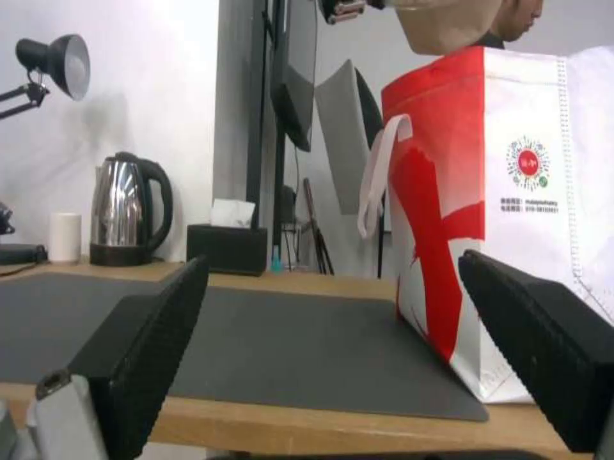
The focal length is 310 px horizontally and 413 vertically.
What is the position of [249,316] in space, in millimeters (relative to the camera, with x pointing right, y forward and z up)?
(-106, 542, -110)

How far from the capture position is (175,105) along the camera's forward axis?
95.3cm

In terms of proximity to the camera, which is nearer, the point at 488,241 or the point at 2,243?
the point at 488,241

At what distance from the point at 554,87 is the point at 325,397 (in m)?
0.35

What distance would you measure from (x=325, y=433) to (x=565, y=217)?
298mm

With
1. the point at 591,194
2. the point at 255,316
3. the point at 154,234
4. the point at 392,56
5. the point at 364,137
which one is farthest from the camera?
the point at 392,56

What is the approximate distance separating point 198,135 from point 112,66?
1.045ft

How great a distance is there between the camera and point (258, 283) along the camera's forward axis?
2.566ft

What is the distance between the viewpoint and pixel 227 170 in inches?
41.78

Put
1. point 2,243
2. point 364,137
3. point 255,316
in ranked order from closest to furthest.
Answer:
1. point 255,316
2. point 2,243
3. point 364,137

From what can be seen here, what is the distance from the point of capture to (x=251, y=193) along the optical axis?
1.08 meters

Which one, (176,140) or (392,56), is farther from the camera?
(392,56)

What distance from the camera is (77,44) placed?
77.9 cm

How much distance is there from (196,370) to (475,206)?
1.112ft

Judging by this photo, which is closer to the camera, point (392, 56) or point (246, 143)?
point (246, 143)

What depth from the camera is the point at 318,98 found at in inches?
84.12

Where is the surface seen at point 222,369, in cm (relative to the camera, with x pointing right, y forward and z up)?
(-10.2, 36.1, -12.0)

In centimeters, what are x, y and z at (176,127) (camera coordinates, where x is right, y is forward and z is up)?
(-41.5, 95.7, 24.4)

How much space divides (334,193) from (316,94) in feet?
4.43

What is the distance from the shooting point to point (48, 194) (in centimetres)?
99.6

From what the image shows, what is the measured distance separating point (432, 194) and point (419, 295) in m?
0.10

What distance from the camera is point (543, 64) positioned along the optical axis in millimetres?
342

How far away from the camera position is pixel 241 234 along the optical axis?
847 mm
